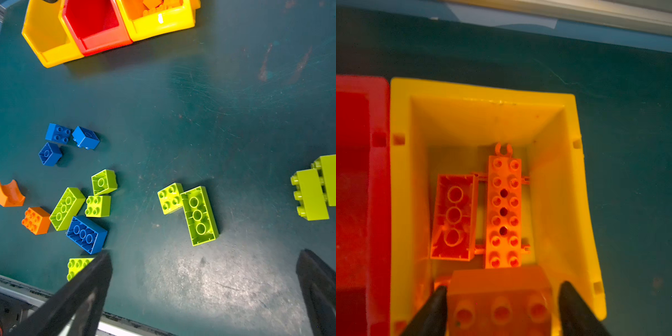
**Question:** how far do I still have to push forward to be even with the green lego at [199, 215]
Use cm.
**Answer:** 12.9

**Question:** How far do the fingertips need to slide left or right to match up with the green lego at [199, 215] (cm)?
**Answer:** 0.6 to the right

